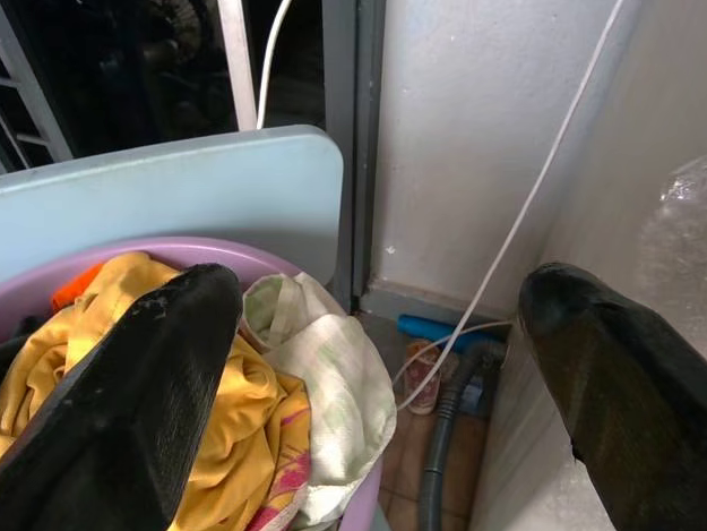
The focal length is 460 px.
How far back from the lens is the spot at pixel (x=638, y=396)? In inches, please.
2.6 inches
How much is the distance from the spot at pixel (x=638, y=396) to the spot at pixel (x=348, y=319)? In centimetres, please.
22.3 centimetres
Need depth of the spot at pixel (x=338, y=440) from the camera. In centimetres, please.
24.3 centimetres
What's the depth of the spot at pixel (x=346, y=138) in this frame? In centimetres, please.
74.9 centimetres
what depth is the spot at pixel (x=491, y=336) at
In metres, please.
0.938 metres
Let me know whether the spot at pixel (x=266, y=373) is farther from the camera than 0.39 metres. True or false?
False
